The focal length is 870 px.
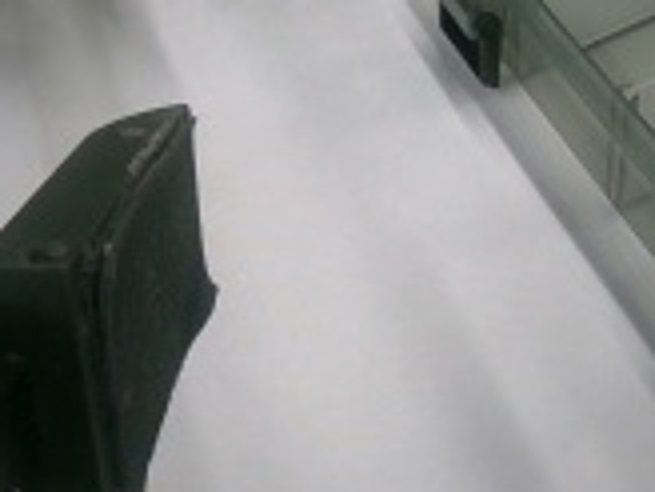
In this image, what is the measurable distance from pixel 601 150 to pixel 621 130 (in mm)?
16

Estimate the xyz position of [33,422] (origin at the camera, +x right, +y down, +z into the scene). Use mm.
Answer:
(-25, 15, 79)

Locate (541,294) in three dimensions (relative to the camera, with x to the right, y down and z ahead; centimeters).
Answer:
(4.9, 1.1, 19.6)

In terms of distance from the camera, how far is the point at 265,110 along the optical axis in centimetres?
24.3

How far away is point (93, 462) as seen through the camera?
0.260 ft

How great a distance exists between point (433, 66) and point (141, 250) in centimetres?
16.9

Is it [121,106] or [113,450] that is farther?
[121,106]

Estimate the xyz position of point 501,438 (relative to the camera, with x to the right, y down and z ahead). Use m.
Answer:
(0.036, 0.040, 0.181)

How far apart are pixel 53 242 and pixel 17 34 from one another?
22.7cm

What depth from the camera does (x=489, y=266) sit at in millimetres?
203

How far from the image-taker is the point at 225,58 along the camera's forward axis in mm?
256

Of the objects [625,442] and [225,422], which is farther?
[225,422]

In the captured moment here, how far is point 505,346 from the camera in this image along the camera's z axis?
19.2 centimetres

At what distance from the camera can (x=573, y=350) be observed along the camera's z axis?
18.8 cm

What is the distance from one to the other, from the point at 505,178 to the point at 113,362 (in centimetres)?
15.3

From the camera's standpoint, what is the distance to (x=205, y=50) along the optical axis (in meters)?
0.26

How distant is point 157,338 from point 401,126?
15.1 centimetres

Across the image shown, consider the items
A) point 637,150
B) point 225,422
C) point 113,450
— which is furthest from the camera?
point 225,422

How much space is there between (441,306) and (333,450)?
0.133 feet

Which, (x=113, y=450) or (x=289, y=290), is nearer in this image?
(x=113, y=450)

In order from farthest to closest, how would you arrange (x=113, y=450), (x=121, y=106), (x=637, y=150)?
1. (x=121, y=106)
2. (x=637, y=150)
3. (x=113, y=450)

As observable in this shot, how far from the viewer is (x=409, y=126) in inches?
9.04

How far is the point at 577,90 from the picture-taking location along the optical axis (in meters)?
0.18
